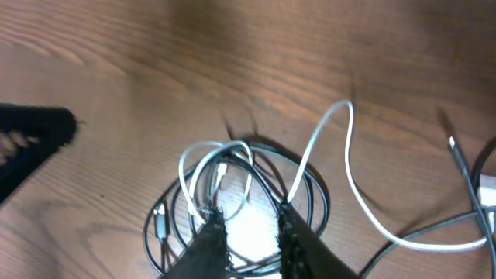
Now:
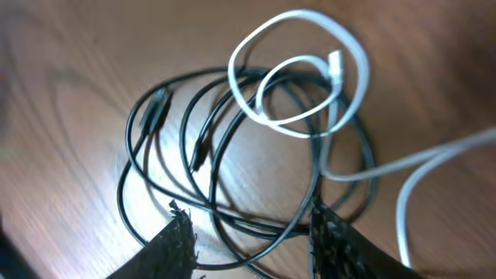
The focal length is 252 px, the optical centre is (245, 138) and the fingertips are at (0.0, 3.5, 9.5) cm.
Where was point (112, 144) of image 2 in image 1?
[143, 261]
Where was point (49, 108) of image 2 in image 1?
[91, 260]
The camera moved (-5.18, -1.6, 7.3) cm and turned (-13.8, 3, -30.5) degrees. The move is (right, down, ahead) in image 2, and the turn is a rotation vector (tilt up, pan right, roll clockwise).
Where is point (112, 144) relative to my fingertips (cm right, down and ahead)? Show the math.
Same point in image 1: (143, 261)
Lens distortion: small
Without the rotation = (143, 261) rotated by (13.8, -3, 30.5) degrees = (102, 130)
Parallax in y = 130 − 144 = -14 px
Pixels from centre = 130 − 138 = -8 px
Depth = (focal length × move down − pixels from centre × move ahead) ÷ parallax = (252 × (-1.6) − (-8) × 7.3) ÷ (-14) = (-403.2 − (-58.4)) ÷ (-14) = -344.8 ÷ (-14) = 24.6 cm
Right of the camera = (x − centre x) × depth ÷ focal length = (112 − 245) × 24.6 ÷ 252 = -13.0 cm
Down from the camera = (y − centre y) × depth ÷ focal length = (144 − 138) × 24.6 ÷ 252 = 0.6 cm
From the fingertips = (right, down, depth) − fingertips = (-13.0, 0.6, 24.6) − (0.0, 3.5, 9.5) = (-13.0, -2.9, 15.1) cm
Is that point where the fingertips would close? no
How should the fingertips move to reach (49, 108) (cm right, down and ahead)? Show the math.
Same point in image 1: (91, 260)
Lens distortion: small
Without the rotation = (91, 260) rotated by (13.8, -3, 30.5) degrees = (55, 103)
Parallax in x = 55 − 49 = 6 px, too small to triangulate
Depth ≈ 25.0 cm
Right of the camera ≈ -19.7 cm
Down from the camera ≈ -3.0 cm
From the fingertips = (right, down, depth) − fingertips = (-19.7, -3.0, 25.0) − (0.0, 3.5, 9.5) = (-19.7, -6.5, 15.5) cm
Is that point where the fingertips would close? no
